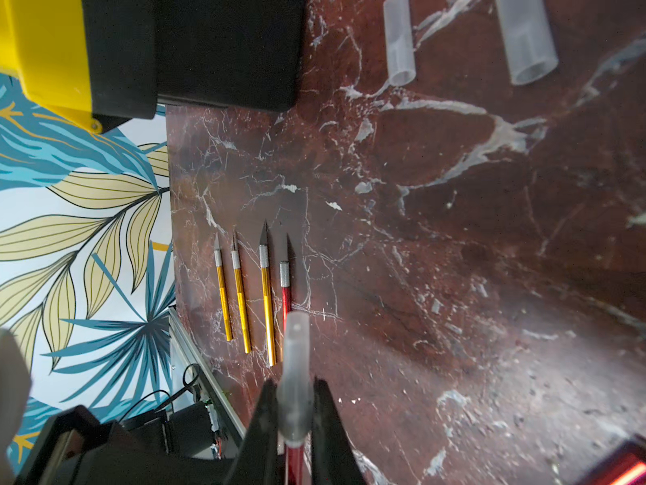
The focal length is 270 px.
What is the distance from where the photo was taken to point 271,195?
25.1 centimetres

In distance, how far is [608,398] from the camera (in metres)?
0.108

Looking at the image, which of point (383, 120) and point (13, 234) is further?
point (13, 234)

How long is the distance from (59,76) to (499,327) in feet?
0.722

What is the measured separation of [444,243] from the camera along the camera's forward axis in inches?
5.61

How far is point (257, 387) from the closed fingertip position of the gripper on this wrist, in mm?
256

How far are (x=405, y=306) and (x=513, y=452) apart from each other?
71 mm

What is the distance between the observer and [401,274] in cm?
16.2

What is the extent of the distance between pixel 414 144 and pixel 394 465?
0.598 feet

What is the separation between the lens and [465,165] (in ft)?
0.431

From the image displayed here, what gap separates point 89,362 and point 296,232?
0.634 m

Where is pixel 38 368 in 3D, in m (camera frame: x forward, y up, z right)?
(0.485, -0.236, -0.568)

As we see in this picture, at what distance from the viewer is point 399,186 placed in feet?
0.513

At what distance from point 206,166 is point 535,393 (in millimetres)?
380

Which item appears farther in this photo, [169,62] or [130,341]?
[130,341]

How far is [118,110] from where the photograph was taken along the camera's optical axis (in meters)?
0.129

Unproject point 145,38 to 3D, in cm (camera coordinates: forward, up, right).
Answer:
(12.1, 9.2, -8.6)

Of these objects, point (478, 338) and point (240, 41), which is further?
point (240, 41)

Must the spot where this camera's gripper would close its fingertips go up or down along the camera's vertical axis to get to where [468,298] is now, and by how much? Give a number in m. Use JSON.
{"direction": "up", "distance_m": 0.025}

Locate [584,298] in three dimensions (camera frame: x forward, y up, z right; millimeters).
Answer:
(110, -19, 93)

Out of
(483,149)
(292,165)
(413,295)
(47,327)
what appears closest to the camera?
(483,149)

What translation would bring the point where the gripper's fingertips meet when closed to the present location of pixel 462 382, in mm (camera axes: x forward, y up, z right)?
(48, -15, 78)

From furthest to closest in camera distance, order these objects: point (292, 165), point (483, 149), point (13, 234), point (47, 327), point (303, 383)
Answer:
point (47, 327), point (13, 234), point (292, 165), point (483, 149), point (303, 383)

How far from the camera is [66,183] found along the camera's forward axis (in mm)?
457

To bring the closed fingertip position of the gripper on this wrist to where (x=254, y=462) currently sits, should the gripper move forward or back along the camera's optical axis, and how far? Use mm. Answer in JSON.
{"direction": "back", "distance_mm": 34}

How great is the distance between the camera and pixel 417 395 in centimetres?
16.3

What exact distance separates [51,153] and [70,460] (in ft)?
1.843
